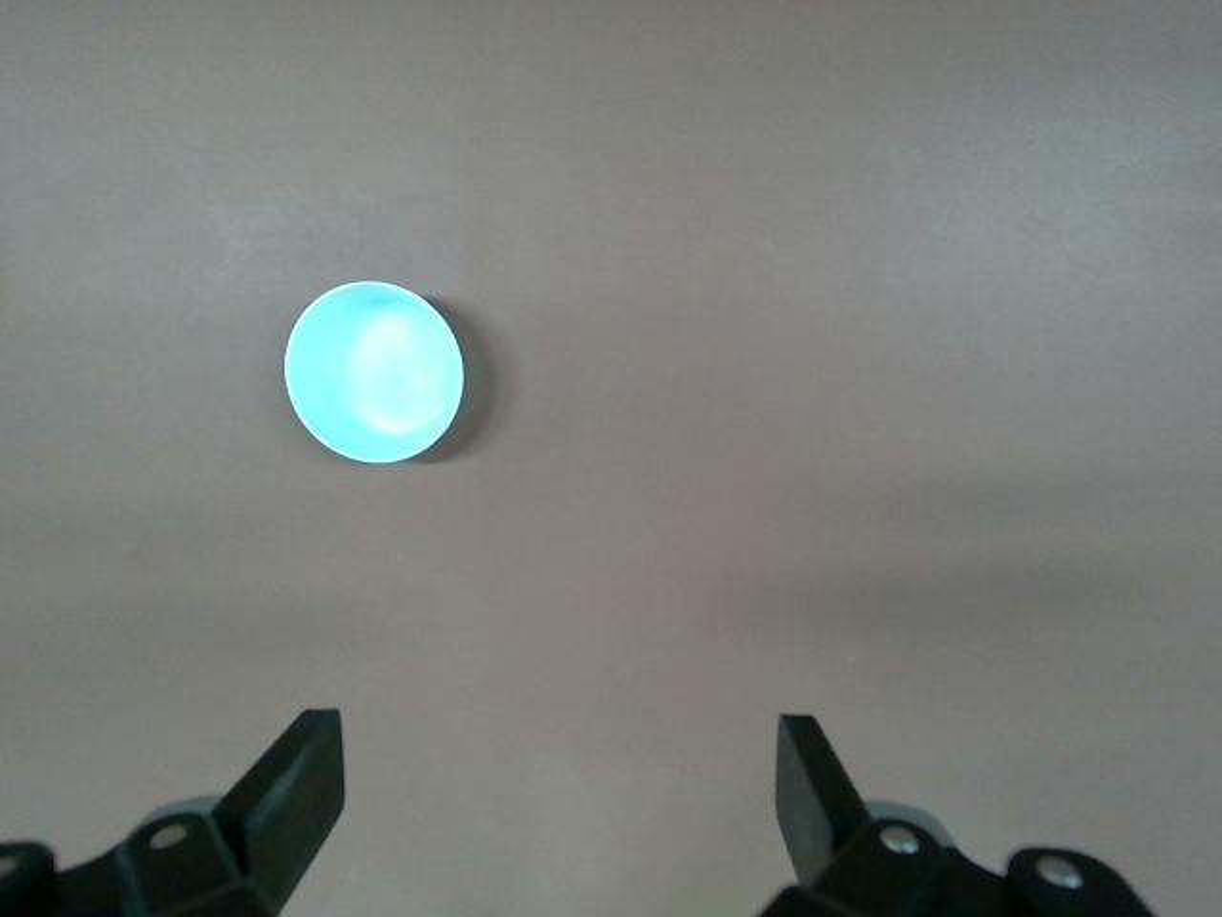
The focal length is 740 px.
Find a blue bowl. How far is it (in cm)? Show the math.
Location: (371, 354)
Endpoints: (374, 281), (374, 461)
Size in the image = 461 - 281 = 180 px
Actual size: about 12.1 cm
Distance = focal length * actual size / size in the image = 740 * 12.1 / 180 = 49.7 cm
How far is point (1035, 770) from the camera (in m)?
0.566
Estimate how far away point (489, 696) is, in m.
0.569
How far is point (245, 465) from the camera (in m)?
0.542
